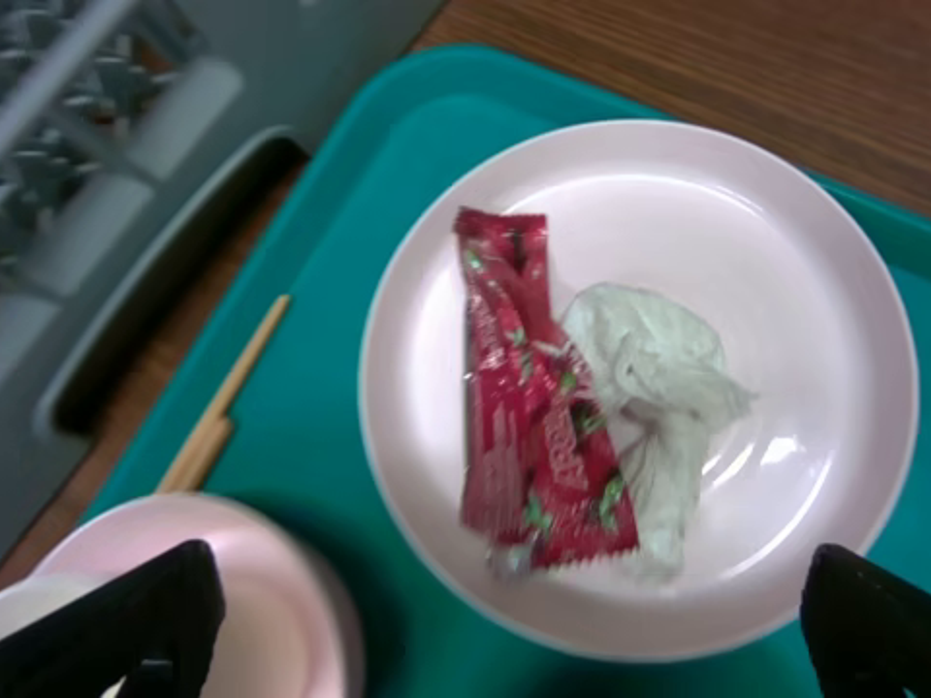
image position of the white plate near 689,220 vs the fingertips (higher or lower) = Higher
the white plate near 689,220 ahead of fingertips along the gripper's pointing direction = 16.3 centimetres
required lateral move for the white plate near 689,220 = Right
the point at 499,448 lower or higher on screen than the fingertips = Higher
